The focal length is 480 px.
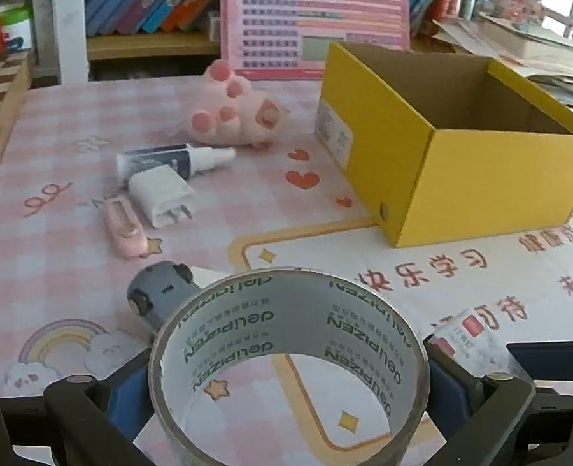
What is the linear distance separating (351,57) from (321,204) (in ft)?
0.495

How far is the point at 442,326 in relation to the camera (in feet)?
1.137

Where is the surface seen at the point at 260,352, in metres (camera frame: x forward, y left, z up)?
(0.171, 0.010, -0.044)

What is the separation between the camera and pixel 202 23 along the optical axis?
69.9 centimetres

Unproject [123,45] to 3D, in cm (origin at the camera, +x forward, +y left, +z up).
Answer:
(64.4, 24.4, 27.9)

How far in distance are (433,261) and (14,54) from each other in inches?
24.38

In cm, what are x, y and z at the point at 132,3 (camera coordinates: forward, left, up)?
(64.5, 23.6, 35.2)

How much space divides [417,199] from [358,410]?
7.05 inches

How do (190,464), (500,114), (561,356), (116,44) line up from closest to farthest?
(190,464)
(561,356)
(500,114)
(116,44)

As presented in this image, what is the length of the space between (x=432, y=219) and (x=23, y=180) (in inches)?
15.45

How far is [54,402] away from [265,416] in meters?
0.207

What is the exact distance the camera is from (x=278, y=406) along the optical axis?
28.0 cm

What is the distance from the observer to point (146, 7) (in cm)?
65.6

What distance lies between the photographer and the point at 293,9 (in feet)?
2.165

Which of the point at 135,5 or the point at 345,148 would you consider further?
the point at 135,5

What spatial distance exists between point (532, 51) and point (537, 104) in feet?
0.848

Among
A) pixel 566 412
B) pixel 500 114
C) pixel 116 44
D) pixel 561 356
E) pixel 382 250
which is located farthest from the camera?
pixel 116 44

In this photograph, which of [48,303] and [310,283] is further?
[48,303]

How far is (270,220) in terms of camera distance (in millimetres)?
421

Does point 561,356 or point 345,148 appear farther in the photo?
point 345,148

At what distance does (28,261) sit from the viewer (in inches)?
13.52

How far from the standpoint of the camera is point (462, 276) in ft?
1.293

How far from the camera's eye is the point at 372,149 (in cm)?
42.9
